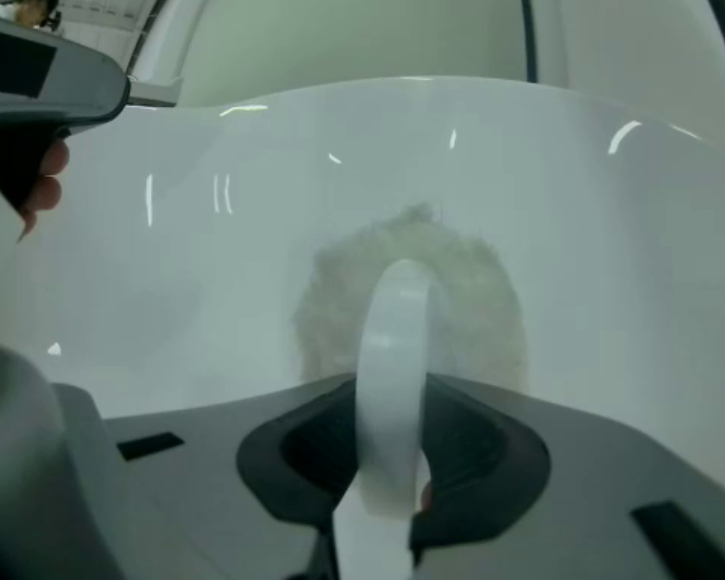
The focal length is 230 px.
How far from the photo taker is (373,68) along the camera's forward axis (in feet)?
0.936

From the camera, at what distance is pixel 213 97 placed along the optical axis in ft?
1.719

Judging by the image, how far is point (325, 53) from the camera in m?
0.321

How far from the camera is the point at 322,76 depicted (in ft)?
1.107

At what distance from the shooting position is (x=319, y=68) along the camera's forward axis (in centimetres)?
33.7
